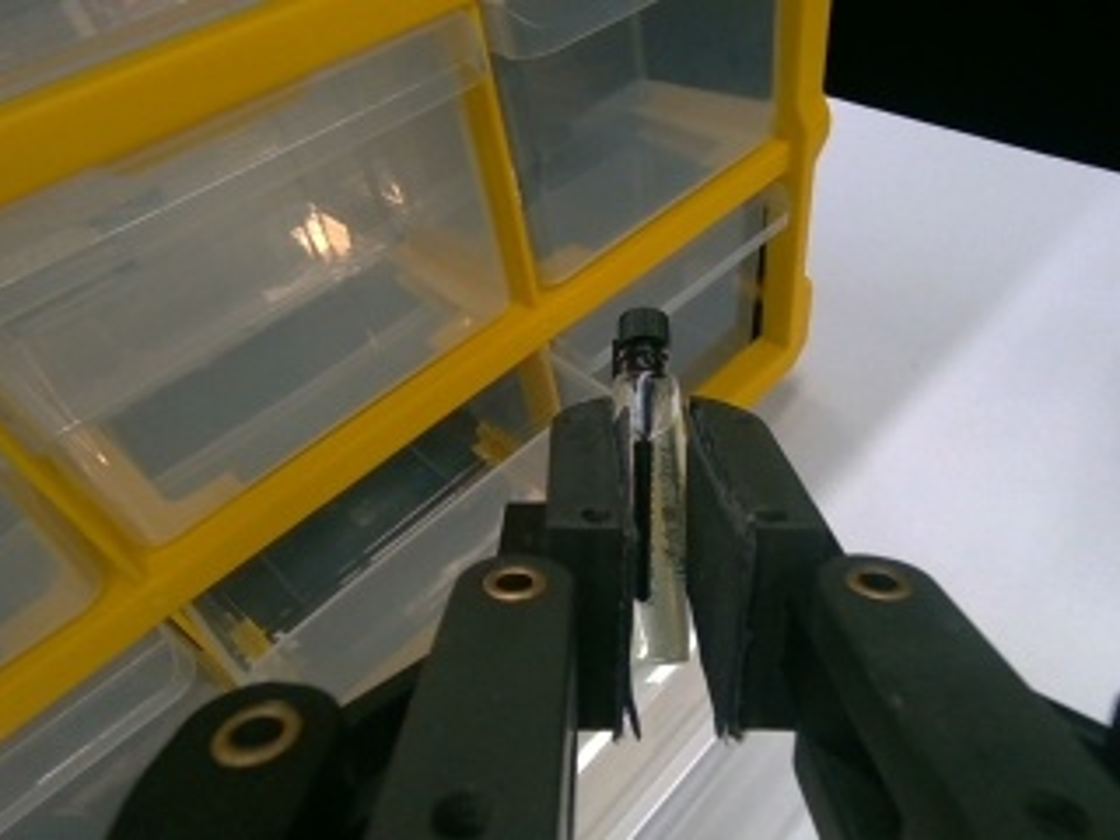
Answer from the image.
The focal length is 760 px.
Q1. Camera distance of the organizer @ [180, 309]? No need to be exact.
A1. ~6 in.

